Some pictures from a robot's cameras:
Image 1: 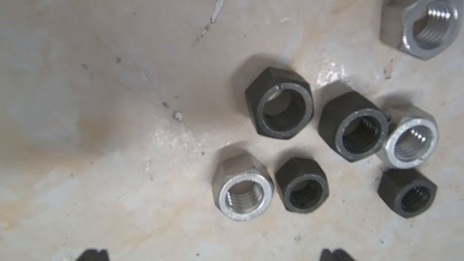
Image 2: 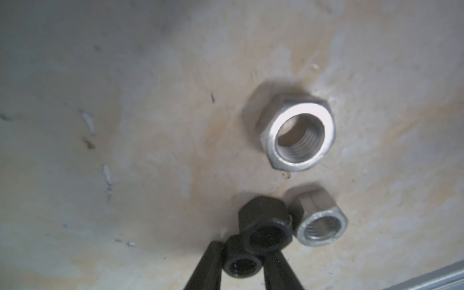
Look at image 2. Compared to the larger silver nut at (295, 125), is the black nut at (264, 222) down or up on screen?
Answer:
Down.
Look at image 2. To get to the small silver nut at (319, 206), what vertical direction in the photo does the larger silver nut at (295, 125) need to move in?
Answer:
Down.
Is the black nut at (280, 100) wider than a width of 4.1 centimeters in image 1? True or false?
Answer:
False.
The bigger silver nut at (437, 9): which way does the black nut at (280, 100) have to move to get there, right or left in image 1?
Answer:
Right.
